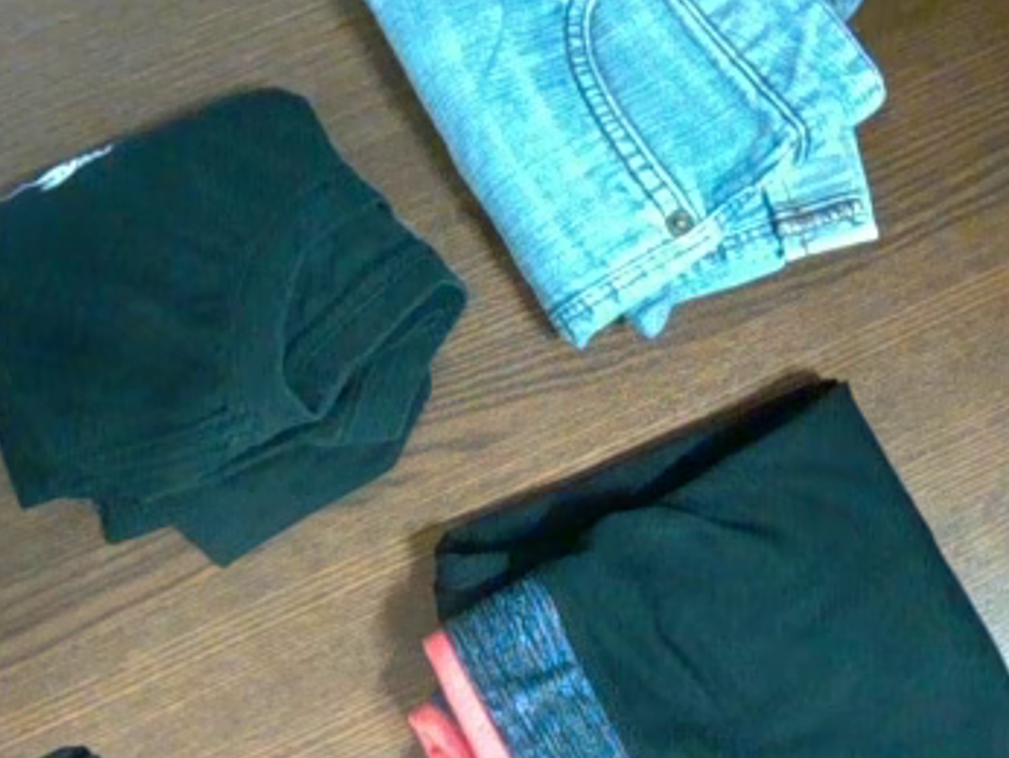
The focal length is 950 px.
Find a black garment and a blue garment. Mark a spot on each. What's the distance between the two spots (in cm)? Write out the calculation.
Black garment: pixel (205, 301), depth ≈ 33.6 cm
Blue garment: pixel (645, 77), depth ≈ 35.0 cm
Difference in the image plane ≈ 18.0 cm
Depth difference = 35.0 − 33.6 = 1.4 cm
Distance = √(difference in the image plane² + depth difference²) = √(18.0² + 1.4²) = 18.1 cm
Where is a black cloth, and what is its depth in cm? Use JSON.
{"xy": [826, 730], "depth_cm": 33.0}
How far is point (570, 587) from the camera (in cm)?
32.2
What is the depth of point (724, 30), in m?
0.349
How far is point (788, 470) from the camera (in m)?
0.347
